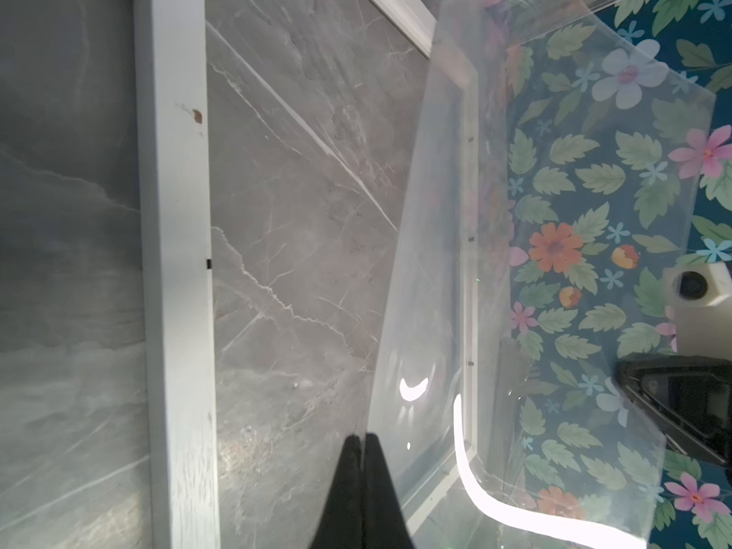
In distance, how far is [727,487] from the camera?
18.28 inches

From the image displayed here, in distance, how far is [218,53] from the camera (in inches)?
6.47

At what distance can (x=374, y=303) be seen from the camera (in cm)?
26.6

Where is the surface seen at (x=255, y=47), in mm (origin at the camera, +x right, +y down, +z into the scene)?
(-65, -125, 181)

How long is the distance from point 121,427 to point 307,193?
0.154m

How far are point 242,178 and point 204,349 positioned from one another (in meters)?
0.092

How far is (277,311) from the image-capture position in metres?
0.192

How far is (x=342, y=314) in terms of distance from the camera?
0.236m

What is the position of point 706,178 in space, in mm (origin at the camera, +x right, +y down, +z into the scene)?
(499, -131, 449)

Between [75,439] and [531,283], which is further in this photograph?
[531,283]

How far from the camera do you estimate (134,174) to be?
0.137m

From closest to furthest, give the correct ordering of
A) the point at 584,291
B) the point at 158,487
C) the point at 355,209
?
the point at 158,487 < the point at 355,209 < the point at 584,291

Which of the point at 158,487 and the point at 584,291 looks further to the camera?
the point at 584,291

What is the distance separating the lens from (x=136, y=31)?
0.137 meters

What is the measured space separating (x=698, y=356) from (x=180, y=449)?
33.4 cm

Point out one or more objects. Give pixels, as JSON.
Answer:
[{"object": "clear sheet", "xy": [583, 286]}]

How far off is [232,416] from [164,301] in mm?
81

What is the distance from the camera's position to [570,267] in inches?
17.98
